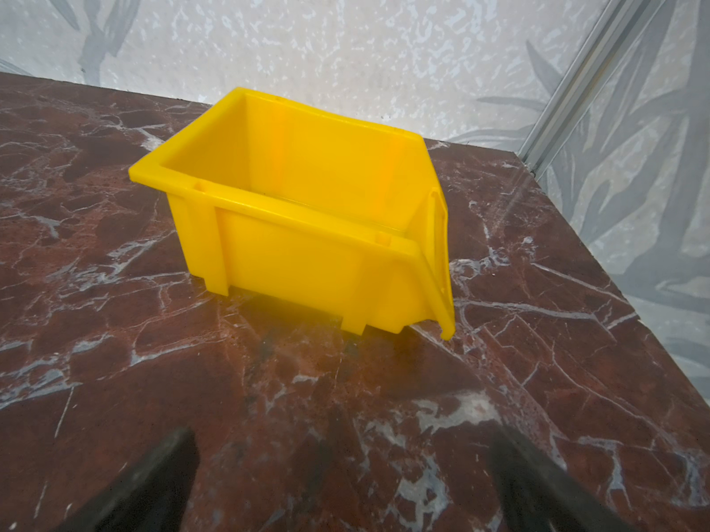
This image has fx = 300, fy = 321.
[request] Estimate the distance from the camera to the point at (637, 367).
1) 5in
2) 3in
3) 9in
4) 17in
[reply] 3
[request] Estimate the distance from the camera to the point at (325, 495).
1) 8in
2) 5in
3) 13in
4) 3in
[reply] 2
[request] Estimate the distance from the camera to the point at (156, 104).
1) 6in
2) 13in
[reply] 2
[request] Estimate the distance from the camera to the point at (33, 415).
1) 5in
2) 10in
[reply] 1
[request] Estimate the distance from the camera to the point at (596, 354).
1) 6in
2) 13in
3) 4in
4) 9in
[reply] 4
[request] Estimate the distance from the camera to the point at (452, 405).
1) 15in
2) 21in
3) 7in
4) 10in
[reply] 3
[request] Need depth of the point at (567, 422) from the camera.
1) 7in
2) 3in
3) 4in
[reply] 1
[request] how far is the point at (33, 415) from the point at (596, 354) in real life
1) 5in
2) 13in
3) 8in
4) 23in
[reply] 2
